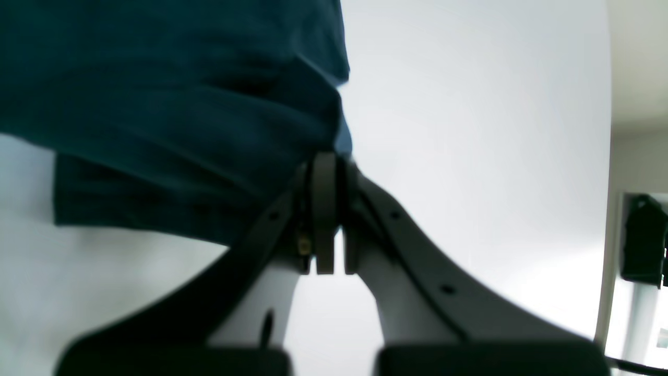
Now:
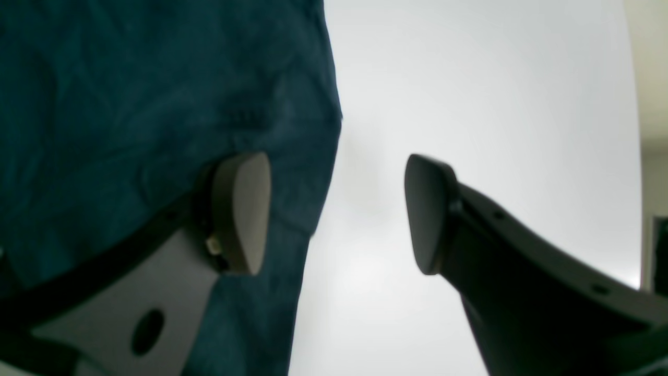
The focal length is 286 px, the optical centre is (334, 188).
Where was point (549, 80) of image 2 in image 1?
[529, 56]
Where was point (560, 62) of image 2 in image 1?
[541, 39]
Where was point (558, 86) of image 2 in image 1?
[537, 62]
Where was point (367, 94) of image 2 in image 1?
[358, 59]
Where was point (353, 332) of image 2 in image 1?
[343, 284]
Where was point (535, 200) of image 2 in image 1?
[512, 169]
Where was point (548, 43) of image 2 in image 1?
[530, 20]
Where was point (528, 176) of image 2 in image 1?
[506, 146]
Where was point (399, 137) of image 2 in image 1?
[388, 103]
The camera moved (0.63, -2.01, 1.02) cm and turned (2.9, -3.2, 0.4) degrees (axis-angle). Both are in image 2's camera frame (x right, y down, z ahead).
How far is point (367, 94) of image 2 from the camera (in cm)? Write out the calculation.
Same point in image 1: (358, 59)
Lens distortion: small
With the camera's turn undone = (358, 59) rotated by (-2.9, 3.2, -0.4) degrees = (373, 75)
Disparity in y = 75 - 94 = -19 px
Pixels from centre = 75 - 188 = -113 px
Depth = (focal length * move down - pixels from centre * move ahead) / disparity = (286 * (-2.01) - (-113) * 1.02) / (-19) = (-574.86 - (-115.26)) / (-19) = -459.6 / (-19) = 24.2 cm
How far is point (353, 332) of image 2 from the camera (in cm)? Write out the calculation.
Same point in image 1: (343, 284)
Lens distortion: small
With the camera's turn undone = (343, 284) rotated by (-2.9, 3.2, -0.4) degrees = (360, 301)
Disparity in y = 301 - 332 = -31 px
Pixels from centre = 301 - 188 = 113 px
Depth = (focal length * move down - pixels from centre * move ahead) / disparity = (286 * (-2.01) - 113 * 1.02) / (-31) = (-574.86 - 115.26) / (-31) = -690.12 / (-31) = 22.3 cm
